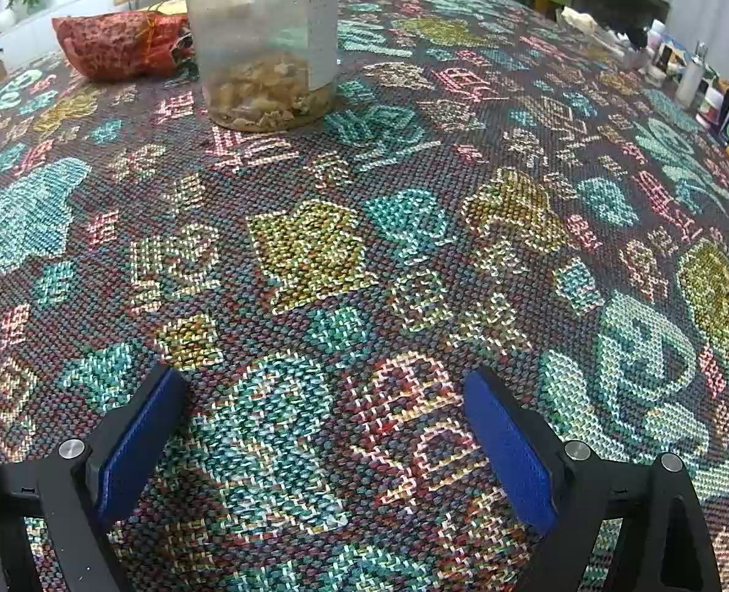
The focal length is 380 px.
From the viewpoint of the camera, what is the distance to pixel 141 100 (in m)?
0.203

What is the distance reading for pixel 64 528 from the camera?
4.0 centimetres

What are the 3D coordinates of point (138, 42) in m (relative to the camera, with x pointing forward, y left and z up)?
(0.193, 0.160, 0.185)

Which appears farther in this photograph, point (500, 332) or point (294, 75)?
point (294, 75)

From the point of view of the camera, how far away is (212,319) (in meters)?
0.123

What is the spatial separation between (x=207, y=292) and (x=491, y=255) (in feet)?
0.361

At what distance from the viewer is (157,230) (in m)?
0.142

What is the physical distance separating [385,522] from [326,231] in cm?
10.7

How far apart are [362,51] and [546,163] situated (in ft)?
0.563

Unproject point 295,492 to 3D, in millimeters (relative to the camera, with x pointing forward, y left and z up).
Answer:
(95, 18, -56)

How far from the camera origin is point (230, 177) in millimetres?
162

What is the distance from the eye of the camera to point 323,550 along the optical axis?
0.086 metres

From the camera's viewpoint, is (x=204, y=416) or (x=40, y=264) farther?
(x=40, y=264)

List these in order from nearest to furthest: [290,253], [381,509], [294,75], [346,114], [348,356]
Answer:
[381,509] → [348,356] → [290,253] → [294,75] → [346,114]

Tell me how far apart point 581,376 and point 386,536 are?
0.280 ft

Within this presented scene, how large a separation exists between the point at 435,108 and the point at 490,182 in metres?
0.075

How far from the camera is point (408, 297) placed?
13.4cm

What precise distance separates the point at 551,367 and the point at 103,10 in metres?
2.864

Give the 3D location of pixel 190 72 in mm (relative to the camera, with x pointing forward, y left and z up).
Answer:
(225, 127, 167)

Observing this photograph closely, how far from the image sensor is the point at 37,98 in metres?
0.224

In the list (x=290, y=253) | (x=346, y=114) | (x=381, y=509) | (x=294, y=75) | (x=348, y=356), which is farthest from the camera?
(x=346, y=114)

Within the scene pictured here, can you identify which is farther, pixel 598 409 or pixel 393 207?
pixel 393 207

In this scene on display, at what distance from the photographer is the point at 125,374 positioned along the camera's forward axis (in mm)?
107
